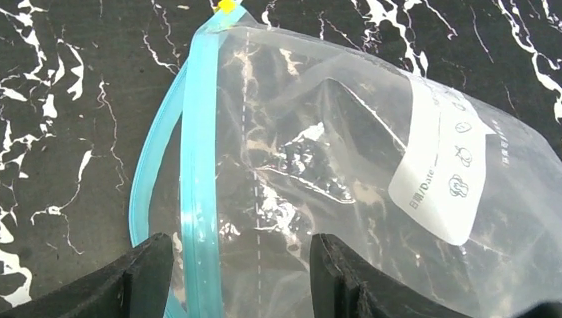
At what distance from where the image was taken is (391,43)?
34.5 centimetres

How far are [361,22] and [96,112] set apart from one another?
0.206 meters

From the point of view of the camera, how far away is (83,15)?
0.269m

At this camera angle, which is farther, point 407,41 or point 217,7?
point 407,41

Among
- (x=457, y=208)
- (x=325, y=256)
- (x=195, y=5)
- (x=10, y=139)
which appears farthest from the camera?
(x=195, y=5)

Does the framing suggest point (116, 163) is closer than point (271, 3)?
Yes

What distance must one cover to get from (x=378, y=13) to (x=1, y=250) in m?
0.304

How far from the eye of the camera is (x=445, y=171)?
0.181 metres

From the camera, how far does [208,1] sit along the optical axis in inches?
11.88

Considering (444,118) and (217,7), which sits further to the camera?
(217,7)

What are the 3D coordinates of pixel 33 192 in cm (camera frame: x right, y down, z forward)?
(-13.4, 1.8, 22.7)

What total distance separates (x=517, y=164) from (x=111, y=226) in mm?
209

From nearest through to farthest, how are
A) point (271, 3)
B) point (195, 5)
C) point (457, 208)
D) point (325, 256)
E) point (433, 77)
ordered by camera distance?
point (325, 256), point (457, 208), point (195, 5), point (271, 3), point (433, 77)

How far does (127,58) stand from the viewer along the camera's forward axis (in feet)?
0.884

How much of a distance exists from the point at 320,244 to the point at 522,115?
0.309 metres

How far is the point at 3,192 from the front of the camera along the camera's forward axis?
223 mm

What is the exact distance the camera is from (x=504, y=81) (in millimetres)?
374

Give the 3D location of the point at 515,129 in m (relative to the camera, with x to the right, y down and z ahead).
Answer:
(0.116, -0.014, 0.220)

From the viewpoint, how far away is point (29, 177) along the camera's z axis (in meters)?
0.229

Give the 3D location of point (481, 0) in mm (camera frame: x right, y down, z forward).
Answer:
(174, -137, 394)

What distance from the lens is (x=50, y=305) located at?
0.082 metres

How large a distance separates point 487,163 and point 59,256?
21.5 centimetres
